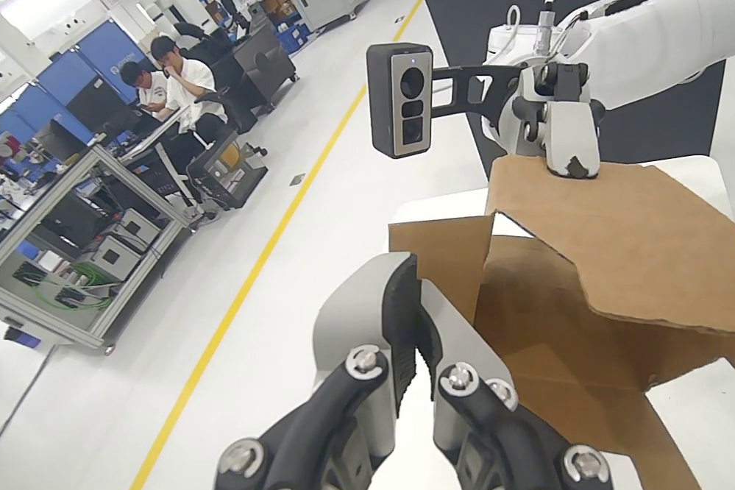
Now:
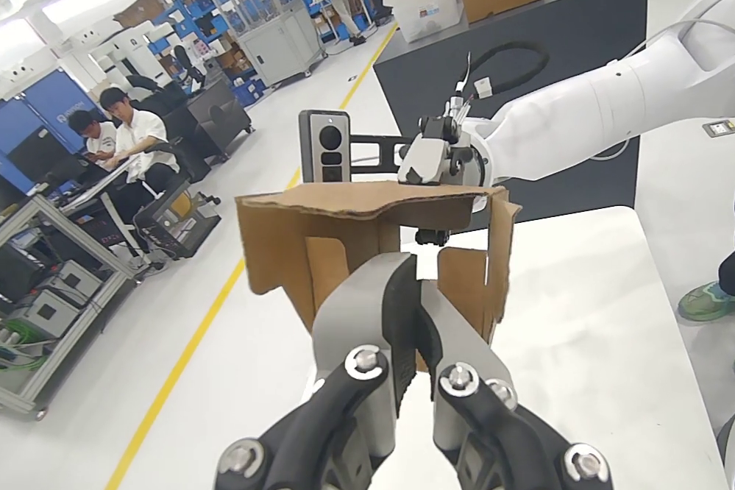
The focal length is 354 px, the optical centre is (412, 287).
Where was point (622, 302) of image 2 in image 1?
hidden
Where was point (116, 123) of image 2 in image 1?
[166, 74]
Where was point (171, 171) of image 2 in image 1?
[220, 122]
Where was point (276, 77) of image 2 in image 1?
[320, 21]
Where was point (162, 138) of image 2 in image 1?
[210, 88]
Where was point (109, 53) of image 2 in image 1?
[156, 0]
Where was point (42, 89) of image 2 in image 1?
[94, 41]
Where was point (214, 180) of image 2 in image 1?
[261, 131]
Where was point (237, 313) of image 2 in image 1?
[283, 263]
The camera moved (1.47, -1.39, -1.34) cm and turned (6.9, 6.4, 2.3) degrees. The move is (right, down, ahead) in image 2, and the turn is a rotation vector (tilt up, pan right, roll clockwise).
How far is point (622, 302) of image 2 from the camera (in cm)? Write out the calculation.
Match in image 1: hidden, so can't triangulate
Estimated depth ≈ 52.1 cm
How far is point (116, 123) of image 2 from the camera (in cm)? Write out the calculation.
Match in image 1: (166, 74)
Lens distortion: too large to triangulate
Estimated depth ≈ 303.2 cm
